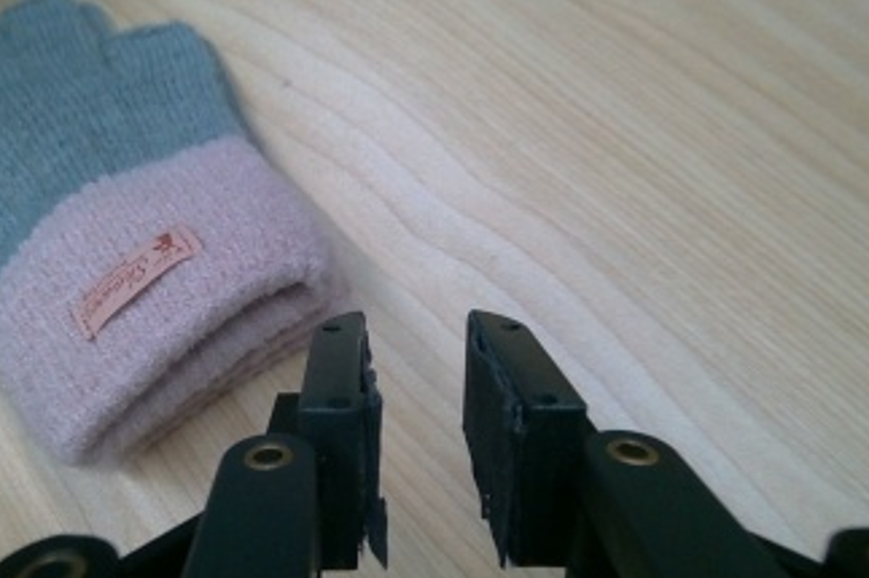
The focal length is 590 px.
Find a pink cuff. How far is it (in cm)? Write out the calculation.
Pixel: (227, 313)
Edges: (3, 388), (301, 196)
Size in the image = sqrt((301 - 3)^2 + (388 - 196)^2) = 354 px
Physical size ≈ 8.6 cm
Depth = focal length * physical size / size in the image = 590 * 8.6 / 354 = 14.3 cm
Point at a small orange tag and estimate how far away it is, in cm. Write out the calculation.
Pixel: (173, 245)
Edges: (76, 324), (189, 233)
Size in the image = sqrt((189 - 76)^2 + (324 - 233)^2) = 145 px
Physical size ≈ 3.4 cm
Depth = focal length * physical size / size in the image = 590 * 3.4 / 145 = 13.8 cm
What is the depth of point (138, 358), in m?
0.130
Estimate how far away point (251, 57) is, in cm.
19.9
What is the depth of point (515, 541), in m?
0.078
